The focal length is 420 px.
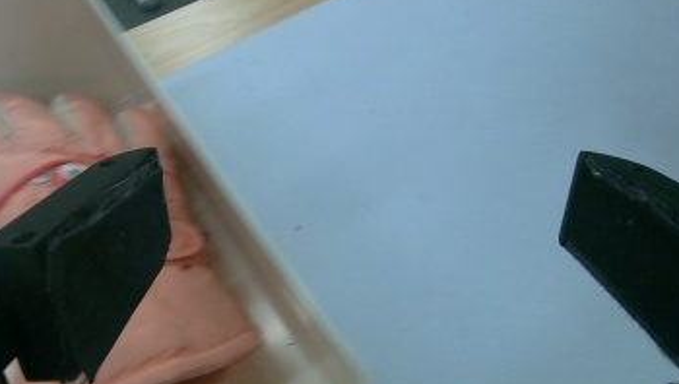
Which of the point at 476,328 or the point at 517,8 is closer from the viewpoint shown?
the point at 476,328

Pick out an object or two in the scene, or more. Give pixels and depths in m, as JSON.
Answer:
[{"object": "blue mat", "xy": [468, 138], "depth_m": 0.323}]

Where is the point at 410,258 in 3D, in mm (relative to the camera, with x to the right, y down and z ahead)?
(46, 43, 277)

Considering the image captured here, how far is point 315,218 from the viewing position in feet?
0.95

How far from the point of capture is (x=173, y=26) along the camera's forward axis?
39.8 centimetres

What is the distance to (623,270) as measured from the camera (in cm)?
7.8

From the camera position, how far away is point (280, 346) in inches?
9.77

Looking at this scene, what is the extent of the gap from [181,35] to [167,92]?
8.7 cm

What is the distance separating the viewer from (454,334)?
0.26m

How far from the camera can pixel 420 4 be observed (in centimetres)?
39.7

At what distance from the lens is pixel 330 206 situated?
29.2cm

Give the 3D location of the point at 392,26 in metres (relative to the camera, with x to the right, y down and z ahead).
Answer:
(0.049, -0.153, 0.382)

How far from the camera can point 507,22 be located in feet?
1.28

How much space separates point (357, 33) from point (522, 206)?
0.20 metres

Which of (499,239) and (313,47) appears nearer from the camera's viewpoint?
(499,239)

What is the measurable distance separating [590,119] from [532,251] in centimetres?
13.5

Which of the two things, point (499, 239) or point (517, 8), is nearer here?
point (499, 239)

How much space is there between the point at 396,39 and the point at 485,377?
0.28 metres
